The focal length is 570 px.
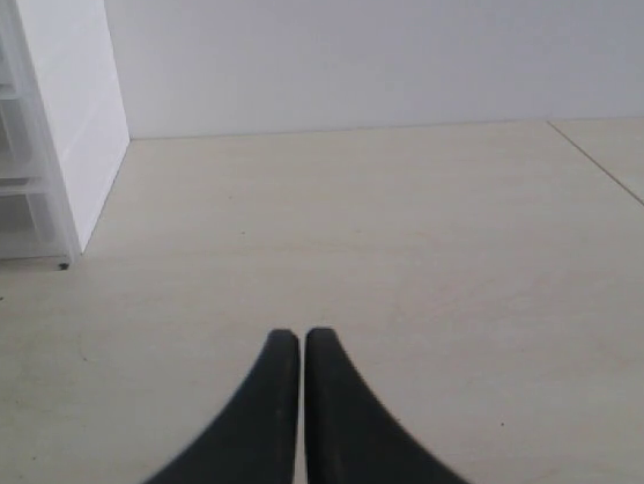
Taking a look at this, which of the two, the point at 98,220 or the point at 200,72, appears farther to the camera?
the point at 200,72

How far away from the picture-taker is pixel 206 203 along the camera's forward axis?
54.7 cm

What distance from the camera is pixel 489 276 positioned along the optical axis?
0.454 m

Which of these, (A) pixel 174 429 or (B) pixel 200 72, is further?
(B) pixel 200 72

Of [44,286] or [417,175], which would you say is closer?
[44,286]

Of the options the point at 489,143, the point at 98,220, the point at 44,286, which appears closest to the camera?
the point at 44,286

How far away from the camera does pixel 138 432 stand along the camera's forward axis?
1.084 feet

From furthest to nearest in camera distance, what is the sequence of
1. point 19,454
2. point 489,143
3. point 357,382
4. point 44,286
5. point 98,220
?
point 489,143 > point 98,220 > point 44,286 > point 19,454 > point 357,382

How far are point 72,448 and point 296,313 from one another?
0.165 metres

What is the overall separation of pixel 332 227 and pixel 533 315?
18.3 centimetres

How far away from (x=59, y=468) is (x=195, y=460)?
286mm

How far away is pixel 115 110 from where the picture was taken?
1.974ft

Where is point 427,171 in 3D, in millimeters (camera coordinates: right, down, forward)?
(111, -74, 603)

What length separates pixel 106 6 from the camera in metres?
0.580

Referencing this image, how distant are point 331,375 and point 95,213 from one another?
18.48 inches

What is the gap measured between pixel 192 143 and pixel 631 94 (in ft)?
1.748

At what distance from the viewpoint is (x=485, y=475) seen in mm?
311

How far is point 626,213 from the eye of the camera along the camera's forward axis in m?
0.532

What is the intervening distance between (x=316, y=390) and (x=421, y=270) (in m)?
0.376

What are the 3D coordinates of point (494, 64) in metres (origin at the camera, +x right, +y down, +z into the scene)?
(0.199, -0.206, 0.659)

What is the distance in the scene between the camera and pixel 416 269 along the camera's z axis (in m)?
0.461

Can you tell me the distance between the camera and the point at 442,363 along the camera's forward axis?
1.235ft

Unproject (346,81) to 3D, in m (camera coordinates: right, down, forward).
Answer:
(0.028, -0.186, 0.654)
